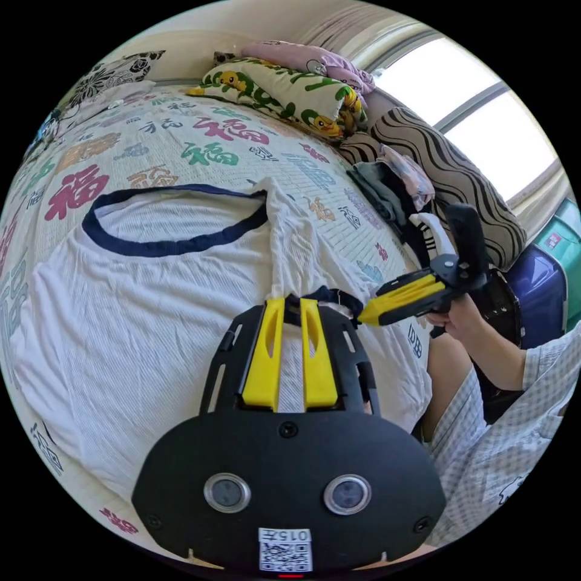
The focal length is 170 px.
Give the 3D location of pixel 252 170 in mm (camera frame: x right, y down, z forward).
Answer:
(-87, -269, 301)

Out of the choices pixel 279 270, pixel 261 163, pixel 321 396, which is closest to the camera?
pixel 321 396

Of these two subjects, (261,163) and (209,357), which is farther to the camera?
(261,163)

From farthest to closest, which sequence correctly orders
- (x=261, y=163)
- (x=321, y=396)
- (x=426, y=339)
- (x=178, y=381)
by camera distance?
(x=426, y=339)
(x=261, y=163)
(x=178, y=381)
(x=321, y=396)

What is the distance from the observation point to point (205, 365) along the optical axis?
6.02 inches

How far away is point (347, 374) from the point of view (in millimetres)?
69

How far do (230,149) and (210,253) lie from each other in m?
0.319

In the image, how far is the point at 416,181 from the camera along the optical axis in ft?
1.744

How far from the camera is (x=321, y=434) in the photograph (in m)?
0.044

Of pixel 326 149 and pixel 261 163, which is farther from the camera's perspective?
pixel 326 149

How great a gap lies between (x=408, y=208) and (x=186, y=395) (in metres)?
0.920

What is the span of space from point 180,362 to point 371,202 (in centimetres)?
82.8

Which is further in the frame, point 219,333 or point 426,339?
point 426,339

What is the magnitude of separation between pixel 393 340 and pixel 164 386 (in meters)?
0.376

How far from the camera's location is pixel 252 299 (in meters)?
0.206

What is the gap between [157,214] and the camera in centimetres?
17.5

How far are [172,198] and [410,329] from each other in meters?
0.575

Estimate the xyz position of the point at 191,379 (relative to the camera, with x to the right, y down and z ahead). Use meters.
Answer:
(-0.102, 0.083, 0.141)

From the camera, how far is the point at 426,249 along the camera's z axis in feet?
1.865

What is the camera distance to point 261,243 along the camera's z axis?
24.2 cm

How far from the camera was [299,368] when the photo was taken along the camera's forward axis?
20.2 cm

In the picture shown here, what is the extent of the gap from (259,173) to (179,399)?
41.3cm

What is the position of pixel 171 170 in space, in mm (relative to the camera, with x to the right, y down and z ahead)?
(-217, -223, 205)
